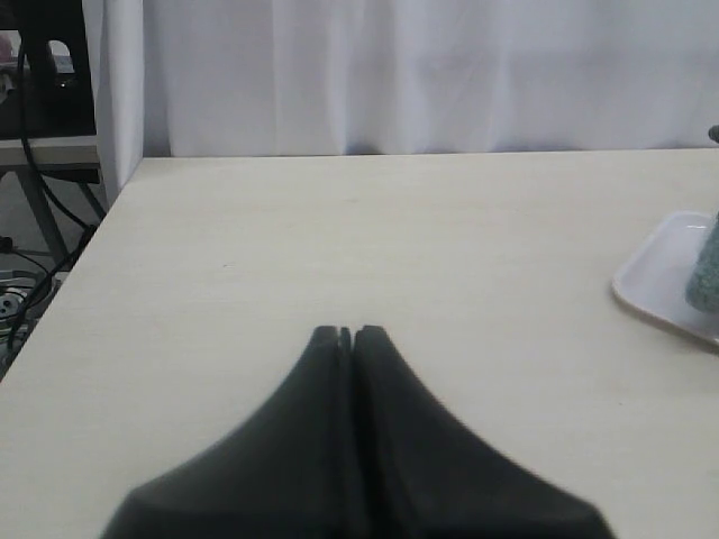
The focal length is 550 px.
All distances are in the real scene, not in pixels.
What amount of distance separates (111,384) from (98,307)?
8.9 centimetres

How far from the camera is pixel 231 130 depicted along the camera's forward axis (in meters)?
0.66

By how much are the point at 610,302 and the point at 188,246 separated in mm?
366

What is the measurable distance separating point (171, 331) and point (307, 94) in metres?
0.34

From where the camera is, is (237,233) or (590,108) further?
(590,108)

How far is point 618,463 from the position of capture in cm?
31.8

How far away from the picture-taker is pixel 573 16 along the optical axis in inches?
24.67

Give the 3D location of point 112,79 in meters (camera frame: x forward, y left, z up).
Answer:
(0.580, 0.254, 0.171)

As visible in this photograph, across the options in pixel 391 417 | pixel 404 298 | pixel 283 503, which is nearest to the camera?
pixel 283 503

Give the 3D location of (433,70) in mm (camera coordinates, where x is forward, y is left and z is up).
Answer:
(642, -88, 201)

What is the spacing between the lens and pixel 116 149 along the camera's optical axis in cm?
61.0

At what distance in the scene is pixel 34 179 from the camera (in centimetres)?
74.3

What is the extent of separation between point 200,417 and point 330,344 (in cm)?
27.1

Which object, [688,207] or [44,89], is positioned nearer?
[688,207]

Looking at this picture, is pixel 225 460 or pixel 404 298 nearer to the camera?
pixel 225 460

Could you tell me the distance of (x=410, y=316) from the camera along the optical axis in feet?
1.40

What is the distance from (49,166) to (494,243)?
57.1cm

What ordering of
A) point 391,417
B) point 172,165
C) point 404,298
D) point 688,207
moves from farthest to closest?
1. point 172,165
2. point 688,207
3. point 404,298
4. point 391,417

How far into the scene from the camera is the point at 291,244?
514 mm

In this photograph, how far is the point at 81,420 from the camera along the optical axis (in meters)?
0.34

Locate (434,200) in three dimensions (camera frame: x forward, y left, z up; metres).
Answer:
(0.591, -0.082, 0.047)

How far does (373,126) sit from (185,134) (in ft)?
0.73

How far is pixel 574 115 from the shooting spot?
2.255ft
